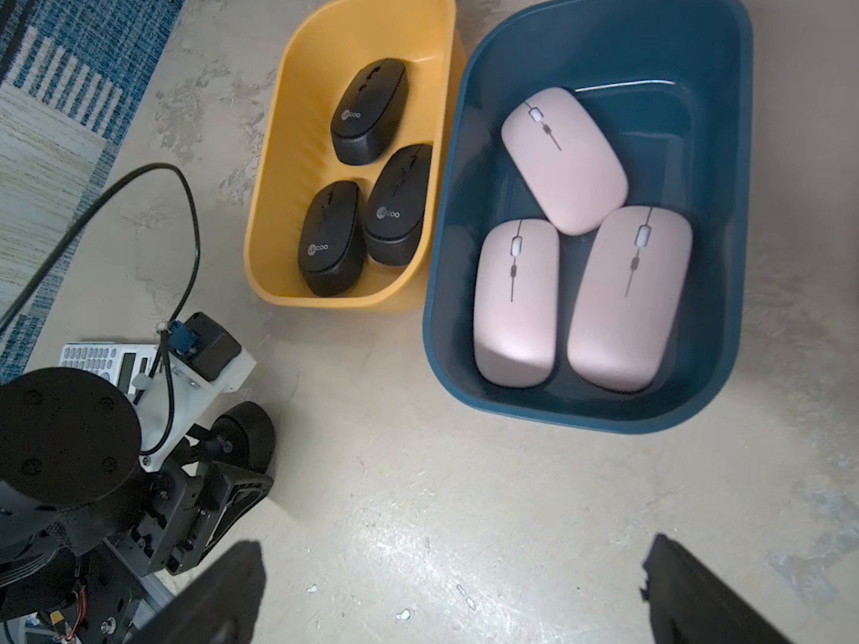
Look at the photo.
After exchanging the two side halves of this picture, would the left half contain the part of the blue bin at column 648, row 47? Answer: yes
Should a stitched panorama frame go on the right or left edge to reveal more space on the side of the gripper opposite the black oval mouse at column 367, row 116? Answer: right
